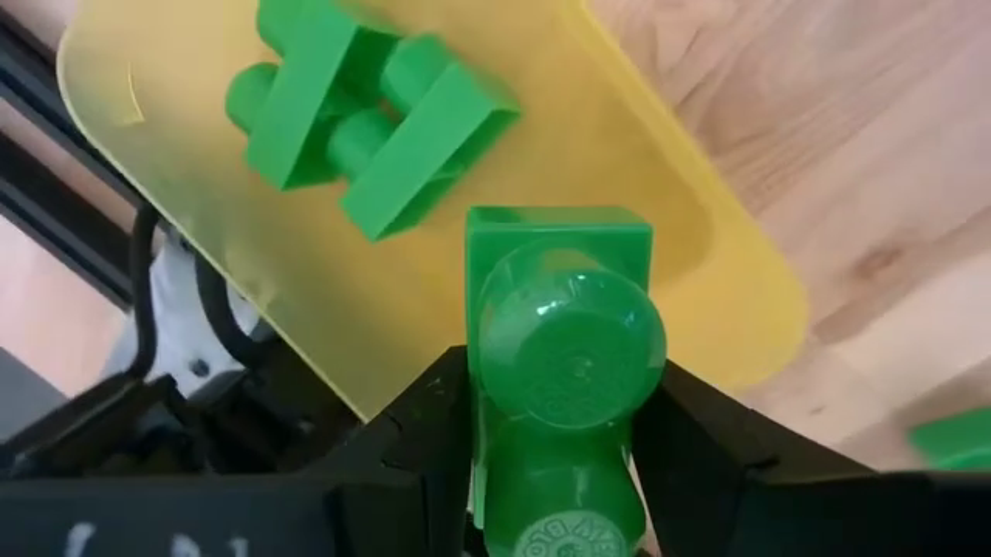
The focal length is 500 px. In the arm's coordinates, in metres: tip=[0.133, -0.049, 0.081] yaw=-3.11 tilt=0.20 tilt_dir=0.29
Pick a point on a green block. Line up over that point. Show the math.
Green block: at (559, 331)
Where the gripper would land: (546, 371)
Gap right in the image ≈ 0.005 m
Gap up in the image ≈ 0.027 m
Image right, in the arm's axes = (cos(yaw), sin(yaw)) = (cos(-3.11), sin(-3.11)) = (-1.000, -0.032)
Image up, in the arm's axes = (-sin(yaw), cos(yaw)) = (0.032, -1.000)
Move = gap right × image right + gap up × image up = 0.005 × (-1.000, -0.032) + 0.027 × (0.032, -1.000) = (-0.004, -0.027) m
New position = tip + move = (0.133, -0.049) + (-0.004, -0.027) = (0.129, -0.076) m
Distance to move = √((-0.004)² + (-0.027)²) = 0.027 m
Lined up to begin with (within 0.02 m)? 0.027 ≥ 0.02, so no
